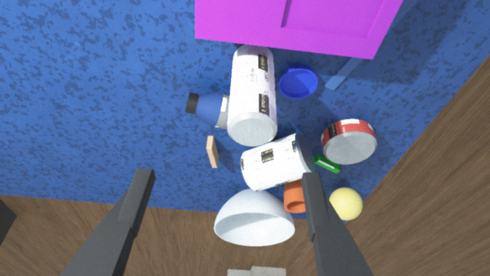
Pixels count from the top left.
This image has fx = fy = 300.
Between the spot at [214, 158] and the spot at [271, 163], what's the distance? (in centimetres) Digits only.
11
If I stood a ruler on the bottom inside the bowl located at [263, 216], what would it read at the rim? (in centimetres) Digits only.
7
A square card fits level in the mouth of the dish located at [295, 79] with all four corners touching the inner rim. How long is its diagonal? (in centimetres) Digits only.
5
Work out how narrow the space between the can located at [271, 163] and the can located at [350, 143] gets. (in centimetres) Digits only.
2
